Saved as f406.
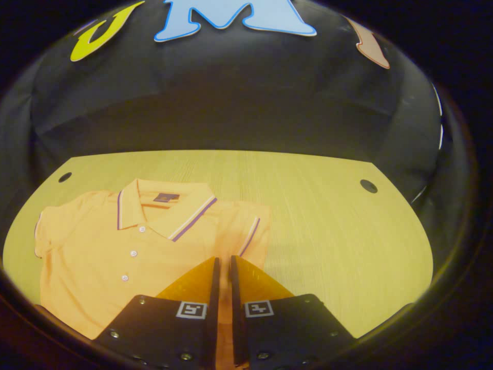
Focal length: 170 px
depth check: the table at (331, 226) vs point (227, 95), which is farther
point (227, 95)
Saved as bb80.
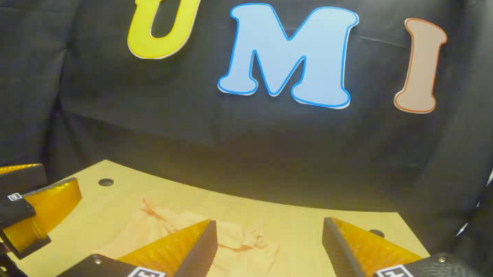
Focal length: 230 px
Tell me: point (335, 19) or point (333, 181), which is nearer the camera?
point (335, 19)
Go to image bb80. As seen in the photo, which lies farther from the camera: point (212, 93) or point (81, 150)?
point (81, 150)
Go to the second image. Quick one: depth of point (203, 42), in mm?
561
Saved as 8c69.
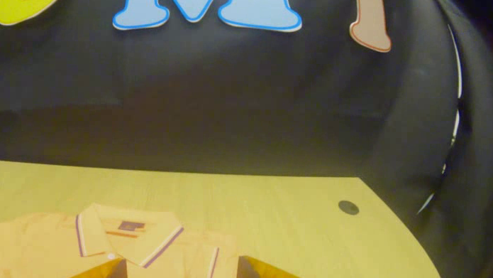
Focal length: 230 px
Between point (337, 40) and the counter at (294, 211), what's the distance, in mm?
407
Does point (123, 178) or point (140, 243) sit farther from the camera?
point (123, 178)
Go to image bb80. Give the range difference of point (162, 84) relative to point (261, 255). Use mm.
201
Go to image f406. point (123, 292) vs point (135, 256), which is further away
point (135, 256)
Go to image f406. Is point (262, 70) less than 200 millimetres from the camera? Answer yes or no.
no
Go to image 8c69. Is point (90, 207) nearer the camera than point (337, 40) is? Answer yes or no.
yes
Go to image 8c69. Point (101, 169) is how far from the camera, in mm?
426
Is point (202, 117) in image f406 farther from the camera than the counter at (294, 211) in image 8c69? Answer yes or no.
no
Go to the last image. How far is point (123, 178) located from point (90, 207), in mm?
127
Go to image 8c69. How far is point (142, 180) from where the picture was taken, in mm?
420
